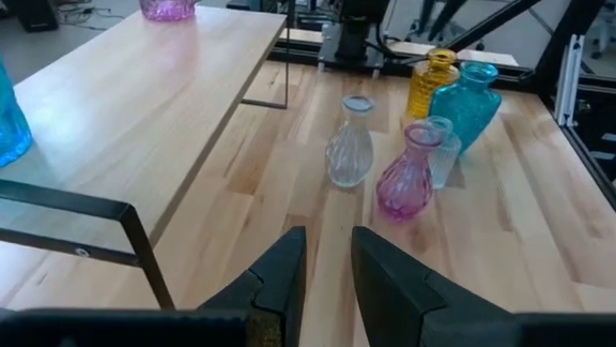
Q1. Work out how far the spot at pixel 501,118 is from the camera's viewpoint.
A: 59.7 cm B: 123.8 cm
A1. A

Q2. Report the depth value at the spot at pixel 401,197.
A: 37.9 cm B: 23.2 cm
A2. A

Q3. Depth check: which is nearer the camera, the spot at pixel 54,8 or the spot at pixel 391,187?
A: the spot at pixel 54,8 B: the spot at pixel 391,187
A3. B

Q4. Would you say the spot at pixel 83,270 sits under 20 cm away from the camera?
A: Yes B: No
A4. B

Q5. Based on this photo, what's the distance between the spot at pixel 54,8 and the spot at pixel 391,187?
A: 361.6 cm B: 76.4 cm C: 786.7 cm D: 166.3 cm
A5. A

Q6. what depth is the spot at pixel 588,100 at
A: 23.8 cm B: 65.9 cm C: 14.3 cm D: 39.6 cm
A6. B

